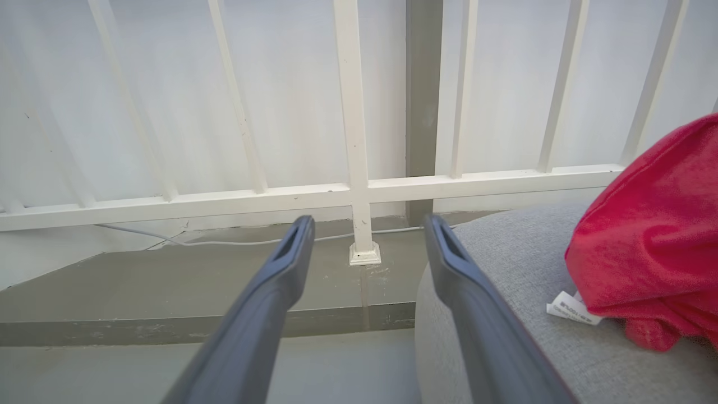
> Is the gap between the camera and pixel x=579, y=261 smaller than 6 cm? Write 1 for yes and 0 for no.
0
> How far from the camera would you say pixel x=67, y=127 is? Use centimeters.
69.9 cm
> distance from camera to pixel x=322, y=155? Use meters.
0.800 m
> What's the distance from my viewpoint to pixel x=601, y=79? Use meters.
0.740 m
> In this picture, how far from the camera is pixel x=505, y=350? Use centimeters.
6.0 cm
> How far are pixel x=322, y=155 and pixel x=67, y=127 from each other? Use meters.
0.687 m
